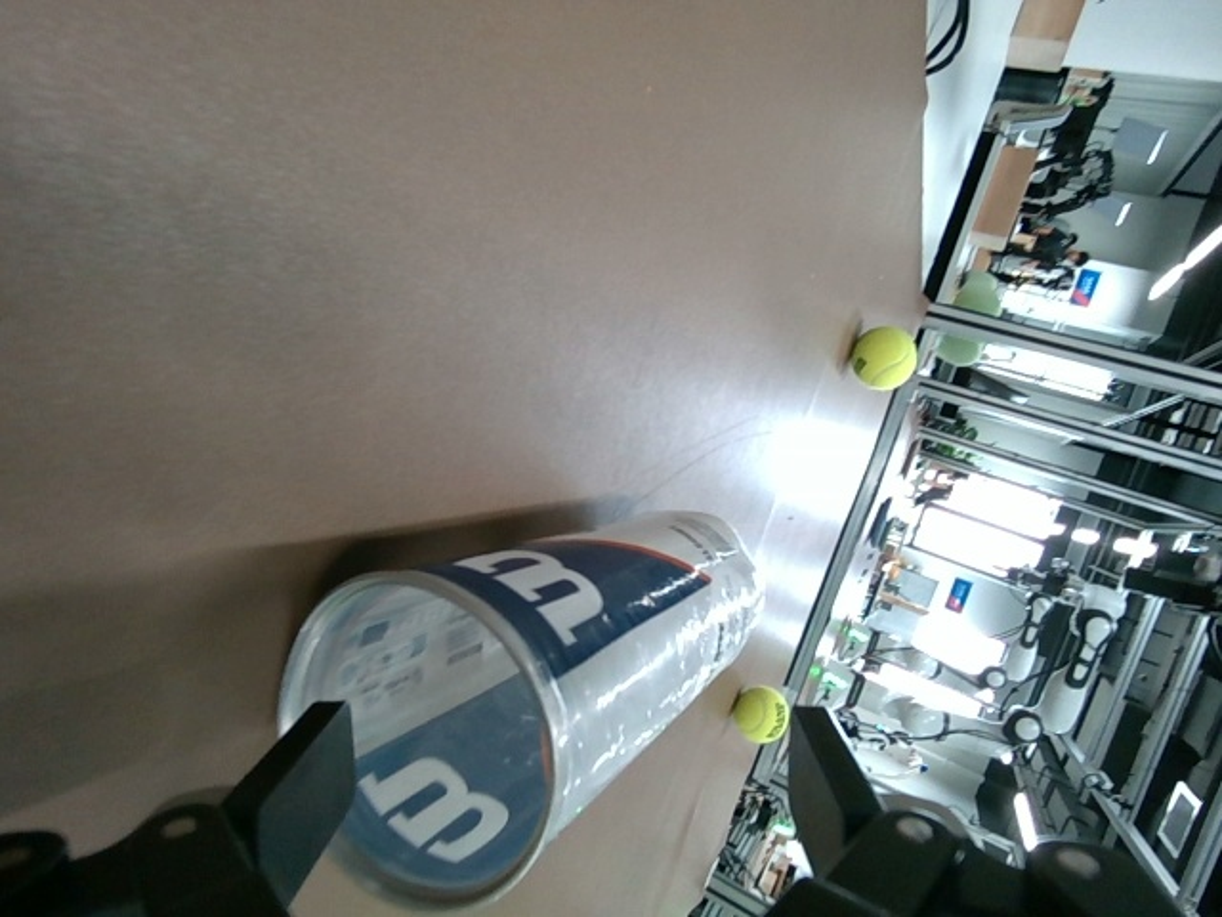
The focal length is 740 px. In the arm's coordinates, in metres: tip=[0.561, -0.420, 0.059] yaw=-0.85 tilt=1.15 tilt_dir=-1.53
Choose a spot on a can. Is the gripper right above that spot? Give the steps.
Can: at (571, 629)
Going straight down, the gripper lands at: (570, 746)
Gap right in the image ≈ 0.022 m
Gap up in the image ≈ 0.010 m
Image right, in the arm's axes = (cos(yaw), sin(yaw)) = (cos(-0.85), sin(-0.85)) = (0.660, -0.751)
Image up, in the arm's axes = (-sin(yaw), cos(yaw)) = (0.751, 0.660)
Move = gap right * image right + gap up * image up = 0.022 * (0.660, -0.751) + 0.010 * (0.751, 0.660) = (0.022, -0.010) m
Target = tip + move = (0.561, -0.420) + (0.022, -0.010) = (0.583, -0.430) m
Length of the move = sqrt(0.022^2 + (-0.010)^2) = 0.024 m
Lined up (within 0.02 m)? 0.024 >= 0.02, so no
